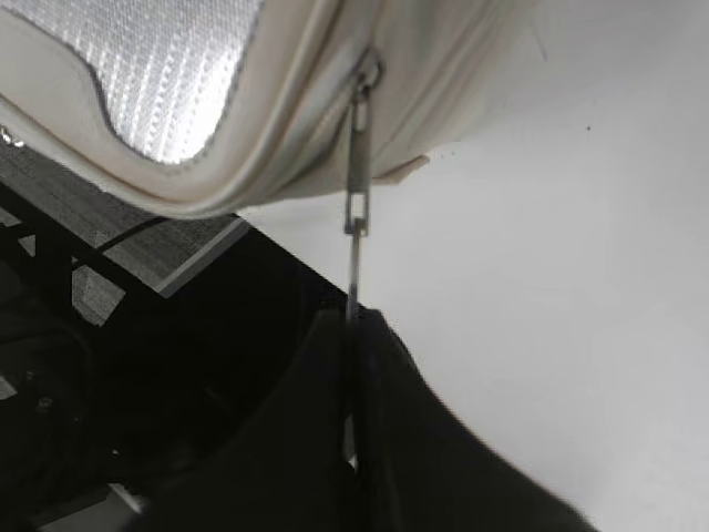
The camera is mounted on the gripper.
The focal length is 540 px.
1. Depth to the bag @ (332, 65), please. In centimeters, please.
11.3 centimeters, roughly.
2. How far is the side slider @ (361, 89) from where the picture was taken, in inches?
4.9 inches or so.
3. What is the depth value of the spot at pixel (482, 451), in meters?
I'd estimate 0.071 meters.
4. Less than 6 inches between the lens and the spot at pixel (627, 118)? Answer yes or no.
No.
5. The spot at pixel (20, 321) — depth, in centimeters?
About 40.5 centimeters.
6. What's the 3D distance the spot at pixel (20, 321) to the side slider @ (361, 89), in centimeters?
approx 38.6 centimeters
